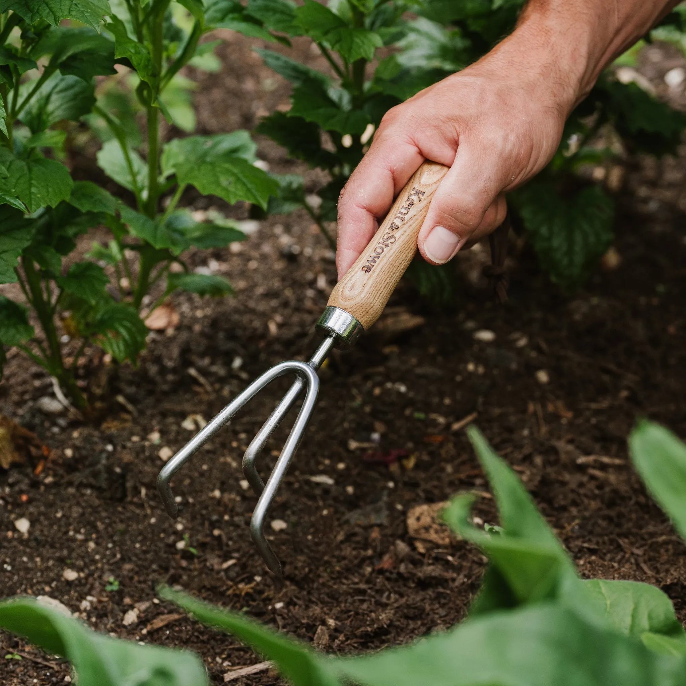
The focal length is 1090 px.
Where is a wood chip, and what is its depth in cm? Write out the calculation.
Pixel: (247, 671)
Edges: (223, 678), (273, 663)
Size in the image = sqrt((273 - 223)^2 + (678 - 663)^2) = 52 px
Real size: about 2.7 cm
Depth = focal length * real size / size in the image = 1090 * 2.7 / 52 = 56.6 cm
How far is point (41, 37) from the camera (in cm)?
58.2
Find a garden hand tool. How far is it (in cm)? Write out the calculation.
Pixel: (339, 333)
Edges: (174, 518), (441, 164)
Size in the image = sqrt((441 - 174)^2 + (518 - 164)^2) = 443 px
Real size: about 23.2 cm
Depth = focal length * real size / size in the image = 1090 * 23.2 / 443 = 57.1 cm
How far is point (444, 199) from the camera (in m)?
0.582
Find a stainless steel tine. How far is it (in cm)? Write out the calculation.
Pixel: (283, 467)
Edges: (267, 566), (312, 368)
Size in the image = sqrt((312 - 267)^2 + (566 - 368)^2) = 203 px
Real size: about 9.9 cm
Depth = focal length * real size / size in the image = 1090 * 9.9 / 203 = 53.2 cm
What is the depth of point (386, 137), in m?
0.610
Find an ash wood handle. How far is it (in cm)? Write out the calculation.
Pixel: (388, 249)
Edges: (351, 313), (436, 162)
Size in the image = sqrt((436 - 351)^2 + (313 - 162)^2) = 173 px
Real size: about 9.2 cm
Depth = focal length * real size / size in the image = 1090 * 9.2 / 173 = 58.0 cm
